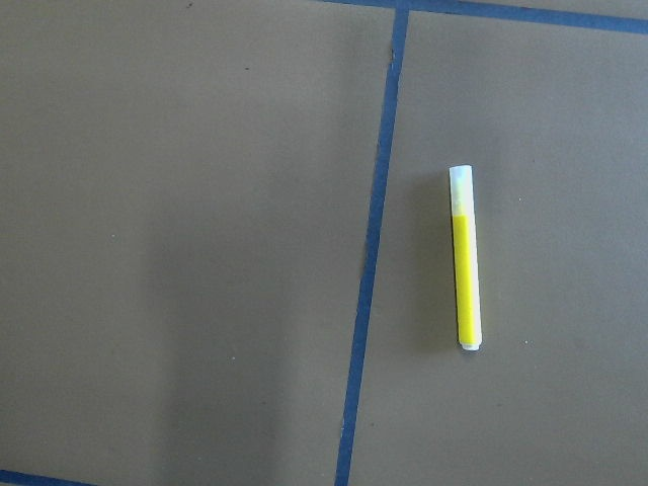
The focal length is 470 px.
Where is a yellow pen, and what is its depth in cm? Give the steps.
Location: (465, 258)
Endpoints: (460, 166), (470, 350)
Apparent size = sqrt((470 - 460)^2 + (350 - 166)^2) = 184 px
Actual size: about 13.2 cm
Distance = focal length * actual size / apparent size = 470 * 13.2 / 184 = 33.7 cm
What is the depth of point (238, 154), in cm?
35.2
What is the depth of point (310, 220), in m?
0.350
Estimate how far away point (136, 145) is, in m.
0.356
